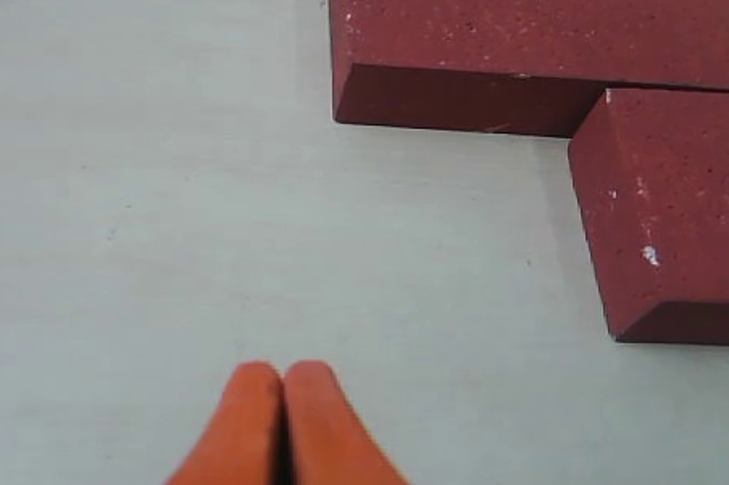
How far must the jaws travel forward to reach the level of the bricks @ (x=534, y=8)?
=> 33.5 cm
Report the horizontal and vertical correction that brings the gripper in line with the bricks @ (x=534, y=8).
=> right 13.7 cm and up 2.5 cm
